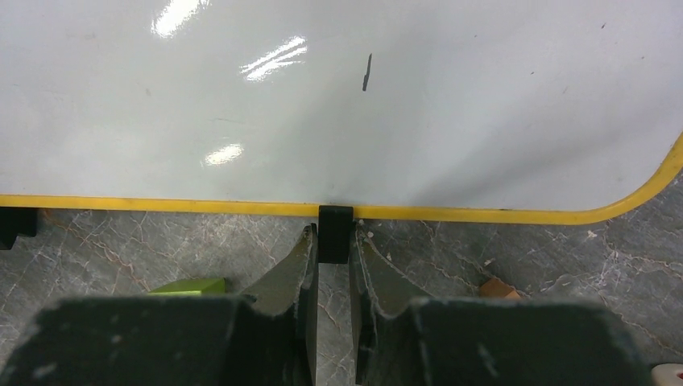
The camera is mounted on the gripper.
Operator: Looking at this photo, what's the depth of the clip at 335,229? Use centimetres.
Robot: I'd estimate 14.5 centimetres.
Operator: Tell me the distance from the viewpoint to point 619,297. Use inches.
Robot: Close to 6.1 inches.
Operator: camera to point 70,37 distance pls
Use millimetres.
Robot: Estimated at 158 millimetres.
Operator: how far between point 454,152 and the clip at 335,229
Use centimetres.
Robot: Looks like 6.2 centimetres.
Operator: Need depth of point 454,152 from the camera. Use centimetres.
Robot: Roughly 15.2 centimetres.
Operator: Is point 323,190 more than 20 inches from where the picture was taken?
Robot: Nope.
